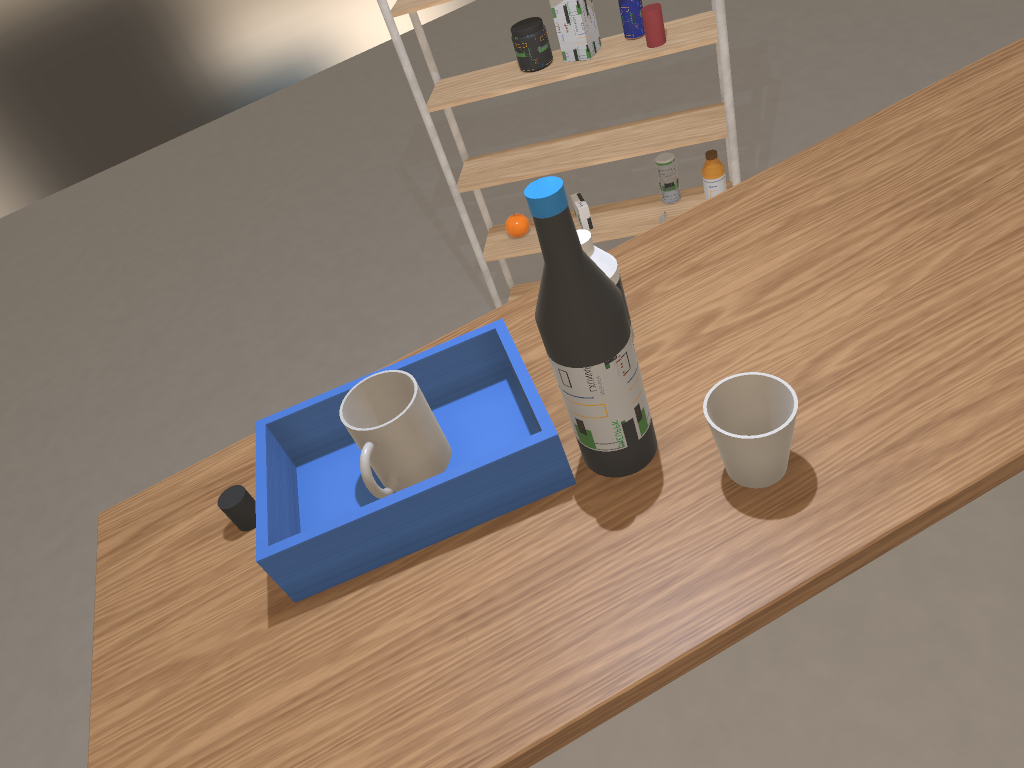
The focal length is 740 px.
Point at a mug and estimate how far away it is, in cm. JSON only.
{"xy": [398, 440], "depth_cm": 73.3}
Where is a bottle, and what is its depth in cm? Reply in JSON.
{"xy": [589, 343], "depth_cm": 60.5}
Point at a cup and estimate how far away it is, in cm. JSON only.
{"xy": [751, 416], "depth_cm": 68.3}
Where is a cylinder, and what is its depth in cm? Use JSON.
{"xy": [239, 507], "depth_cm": 79.3}
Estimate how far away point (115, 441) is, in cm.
245.4
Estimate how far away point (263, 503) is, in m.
0.73
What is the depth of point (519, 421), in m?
0.81
